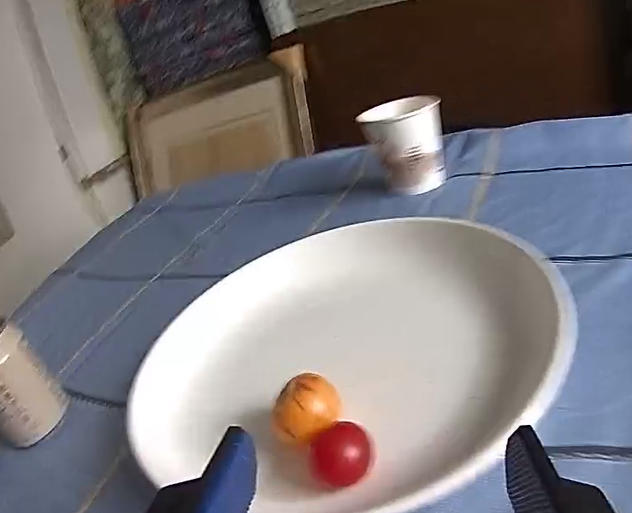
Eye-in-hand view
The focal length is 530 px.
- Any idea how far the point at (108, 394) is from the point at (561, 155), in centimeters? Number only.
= 47.1
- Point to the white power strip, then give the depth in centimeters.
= not in the image
